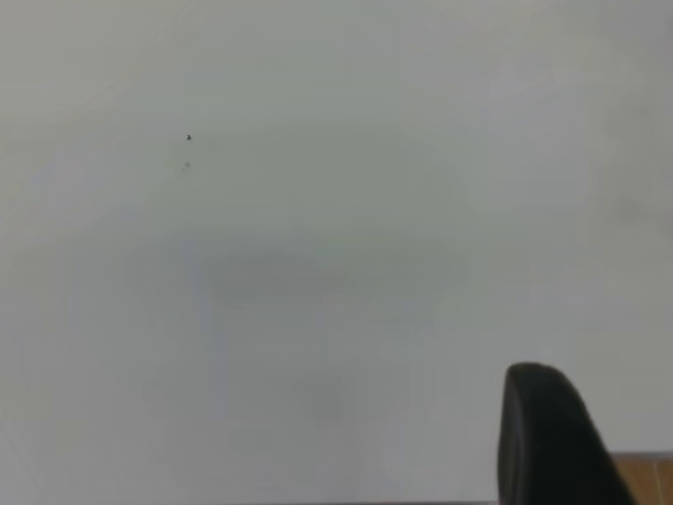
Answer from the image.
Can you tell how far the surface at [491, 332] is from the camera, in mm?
about 487 millimetres
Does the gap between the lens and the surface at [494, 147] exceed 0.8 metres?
no
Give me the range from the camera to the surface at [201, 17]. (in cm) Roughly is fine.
about 58 centimetres
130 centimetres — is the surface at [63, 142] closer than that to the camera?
yes
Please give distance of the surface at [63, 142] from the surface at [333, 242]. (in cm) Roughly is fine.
about 19 centimetres
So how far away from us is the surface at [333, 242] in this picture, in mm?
about 512 millimetres
